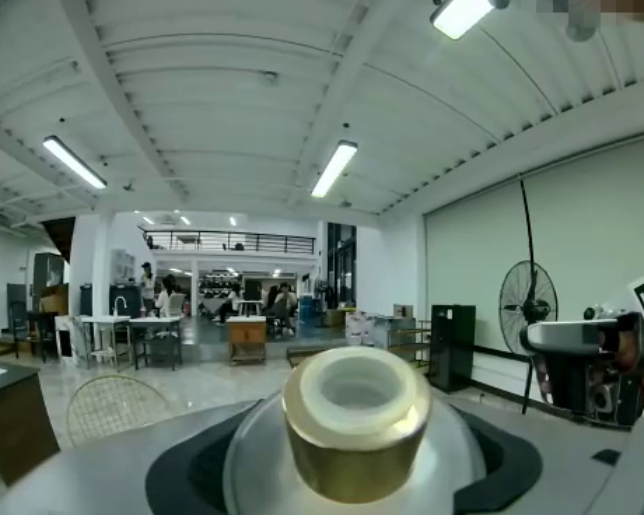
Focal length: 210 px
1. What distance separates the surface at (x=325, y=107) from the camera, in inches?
70.7 in
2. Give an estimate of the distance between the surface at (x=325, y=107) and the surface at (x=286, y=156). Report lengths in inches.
40.9 in
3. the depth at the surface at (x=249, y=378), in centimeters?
263.7 cm
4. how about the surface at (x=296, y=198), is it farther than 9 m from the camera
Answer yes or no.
No
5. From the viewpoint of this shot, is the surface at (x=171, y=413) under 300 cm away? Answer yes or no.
Yes
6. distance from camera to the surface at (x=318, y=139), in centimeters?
222.2 cm
